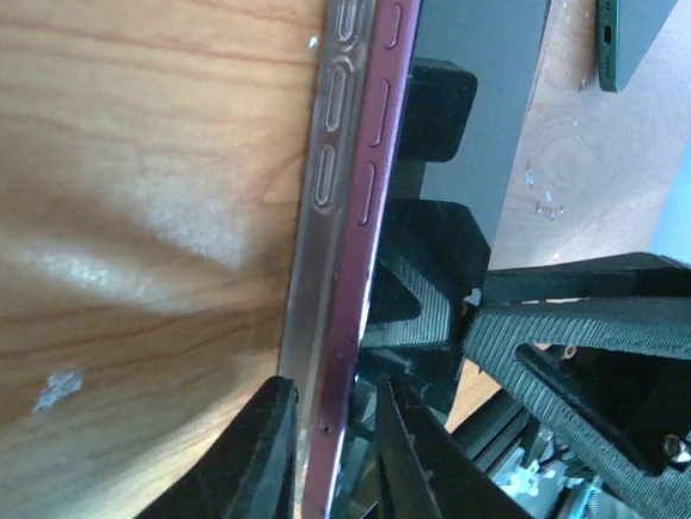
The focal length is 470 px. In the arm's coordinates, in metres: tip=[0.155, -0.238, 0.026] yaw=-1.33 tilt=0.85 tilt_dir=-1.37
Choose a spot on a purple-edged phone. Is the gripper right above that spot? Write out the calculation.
Purple-edged phone: at (422, 101)
Where the gripper would land: (328, 399)
Gap right in the image ≈ 0.027 m
Gap up in the image ≈ 0.056 m
Image right, in the arm's axes = (cos(yaw), sin(yaw)) = (cos(-1.33), sin(-1.33)) = (0.238, -0.971)
Image up, in the arm's axes = (-sin(yaw), cos(yaw)) = (0.971, 0.238)
Move = gap right · image right + gap up · image up = 0.027 · (0.238, -0.971) + 0.056 · (0.971, 0.238) = (0.061, -0.013) m
Goal = tip + move = (0.155, -0.238) + (0.061, -0.013) = (0.216, -0.251) m
Length of the move = √(0.061² + (-0.013)²) = 0.062 m
Lined up (within 0.02 m)? 0.062 ≥ 0.02, so no
